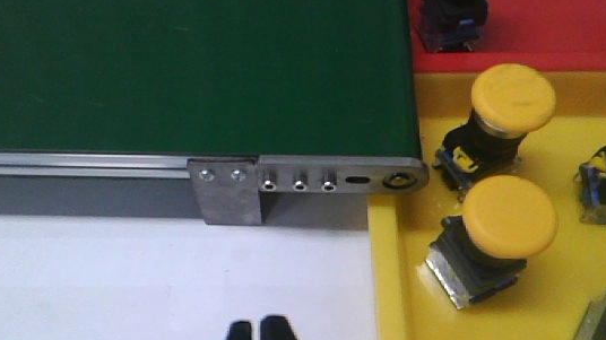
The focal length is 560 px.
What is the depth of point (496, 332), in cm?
29.0
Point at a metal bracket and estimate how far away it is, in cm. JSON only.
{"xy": [224, 181], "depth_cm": 27.8}
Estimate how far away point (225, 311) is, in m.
0.304
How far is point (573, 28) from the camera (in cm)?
37.5
